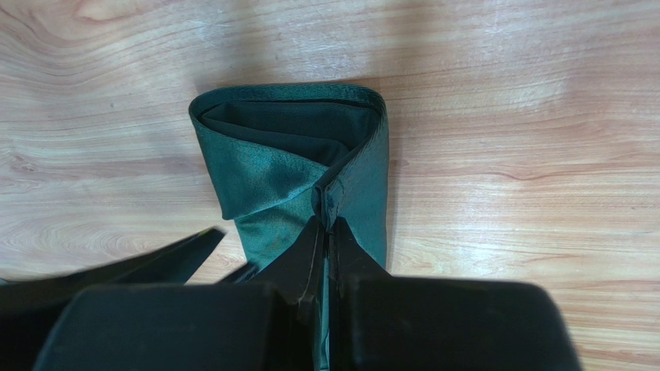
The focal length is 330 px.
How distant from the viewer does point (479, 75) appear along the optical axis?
0.133 m

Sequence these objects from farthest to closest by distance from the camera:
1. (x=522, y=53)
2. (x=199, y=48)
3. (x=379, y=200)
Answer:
(x=379, y=200), (x=199, y=48), (x=522, y=53)

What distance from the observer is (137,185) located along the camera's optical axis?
0.237 meters

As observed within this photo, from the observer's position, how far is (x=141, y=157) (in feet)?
0.704

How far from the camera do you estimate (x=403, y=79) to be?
14.1cm

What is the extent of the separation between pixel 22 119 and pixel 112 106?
0.079 meters

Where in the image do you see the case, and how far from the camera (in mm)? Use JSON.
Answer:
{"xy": [297, 147], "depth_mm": 170}

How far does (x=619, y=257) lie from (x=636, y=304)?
0.052 m

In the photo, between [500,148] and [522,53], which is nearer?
[522,53]

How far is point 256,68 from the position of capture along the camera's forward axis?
0.153m

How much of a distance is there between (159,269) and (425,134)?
156mm

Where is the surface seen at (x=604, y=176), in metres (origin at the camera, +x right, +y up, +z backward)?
(0.128, 0.003, -0.151)

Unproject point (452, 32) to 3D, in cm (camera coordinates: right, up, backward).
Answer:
(4.8, 5.7, -12.5)

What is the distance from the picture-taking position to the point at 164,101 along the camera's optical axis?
0.178 meters

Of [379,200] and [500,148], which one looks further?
[379,200]

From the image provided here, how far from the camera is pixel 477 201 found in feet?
0.584

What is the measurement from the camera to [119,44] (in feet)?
0.525

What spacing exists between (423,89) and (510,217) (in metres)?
0.092
